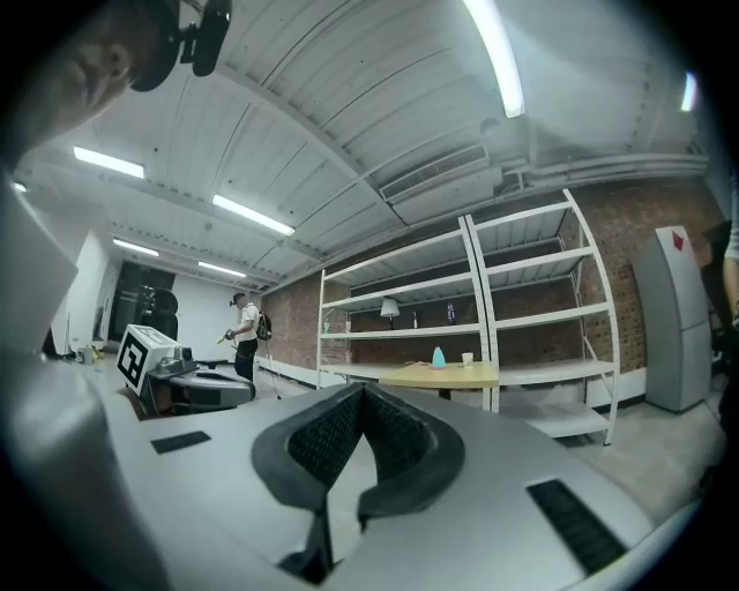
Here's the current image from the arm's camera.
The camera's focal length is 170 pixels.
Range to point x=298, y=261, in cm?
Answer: 412.6
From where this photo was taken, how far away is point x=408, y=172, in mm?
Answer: 1828
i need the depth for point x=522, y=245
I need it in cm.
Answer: 148.9
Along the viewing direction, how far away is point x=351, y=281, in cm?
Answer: 261.3
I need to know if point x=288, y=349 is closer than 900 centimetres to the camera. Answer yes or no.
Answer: Yes
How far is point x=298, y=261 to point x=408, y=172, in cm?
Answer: 322.6
